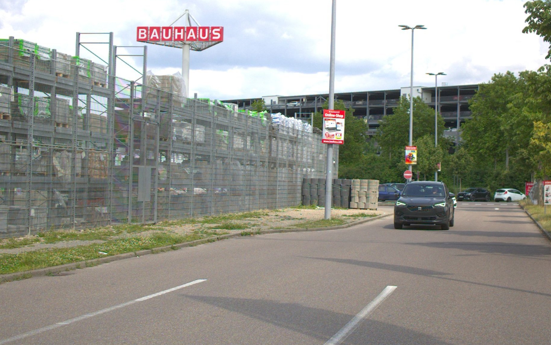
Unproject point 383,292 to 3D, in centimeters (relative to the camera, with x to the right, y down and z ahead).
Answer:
(151, 165, 1435)

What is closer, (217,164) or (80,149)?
(80,149)

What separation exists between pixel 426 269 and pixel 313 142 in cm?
3747

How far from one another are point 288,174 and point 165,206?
59.5ft

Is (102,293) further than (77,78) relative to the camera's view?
No

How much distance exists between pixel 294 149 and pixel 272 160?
5246 mm

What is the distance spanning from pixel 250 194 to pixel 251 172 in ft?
2.84

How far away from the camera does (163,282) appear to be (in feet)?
50.4

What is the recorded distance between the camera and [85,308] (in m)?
12.2

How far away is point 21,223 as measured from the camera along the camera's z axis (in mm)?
22505

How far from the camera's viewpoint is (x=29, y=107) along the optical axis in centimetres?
2373

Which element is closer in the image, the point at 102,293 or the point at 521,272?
the point at 102,293

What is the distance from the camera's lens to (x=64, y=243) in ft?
71.9

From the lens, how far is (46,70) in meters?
24.8

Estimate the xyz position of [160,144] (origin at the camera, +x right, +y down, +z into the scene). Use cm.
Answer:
(-350, -85, 3129)

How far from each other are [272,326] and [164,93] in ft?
70.1

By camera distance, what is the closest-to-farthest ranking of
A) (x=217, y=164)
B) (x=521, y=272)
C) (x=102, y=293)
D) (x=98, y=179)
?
(x=102, y=293)
(x=521, y=272)
(x=98, y=179)
(x=217, y=164)

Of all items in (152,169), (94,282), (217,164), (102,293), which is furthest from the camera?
(217,164)

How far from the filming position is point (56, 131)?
83.5ft

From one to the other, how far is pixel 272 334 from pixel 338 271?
23.5 ft

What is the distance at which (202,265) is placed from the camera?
18.8 metres

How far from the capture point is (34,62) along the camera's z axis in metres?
24.0

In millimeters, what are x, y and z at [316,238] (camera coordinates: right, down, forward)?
(1127, 1786, 28203)
